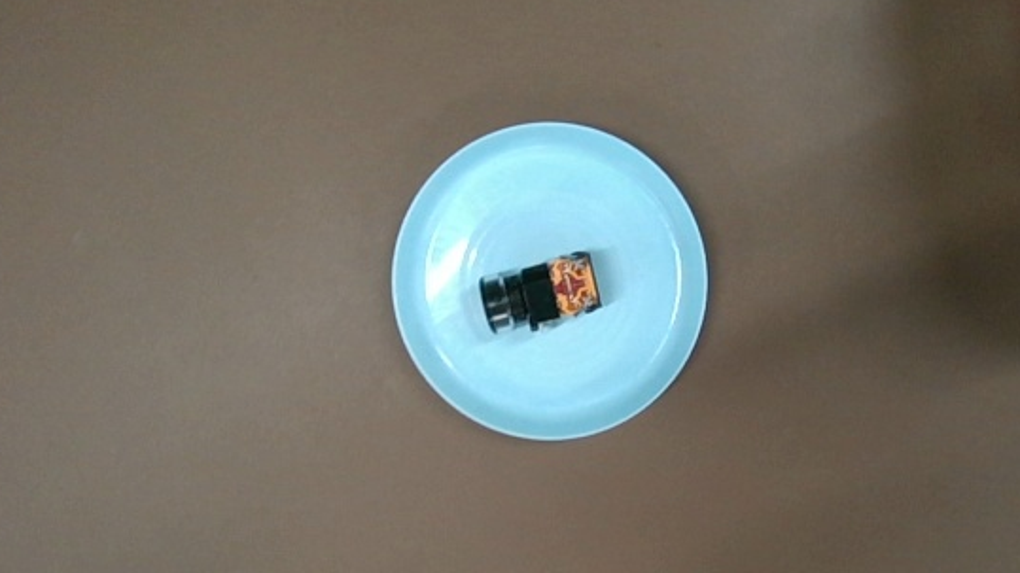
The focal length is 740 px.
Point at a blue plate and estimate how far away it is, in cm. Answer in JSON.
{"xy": [528, 195], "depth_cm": 43.5}
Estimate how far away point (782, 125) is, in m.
0.43
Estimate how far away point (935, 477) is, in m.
0.47
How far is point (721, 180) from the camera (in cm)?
44.0
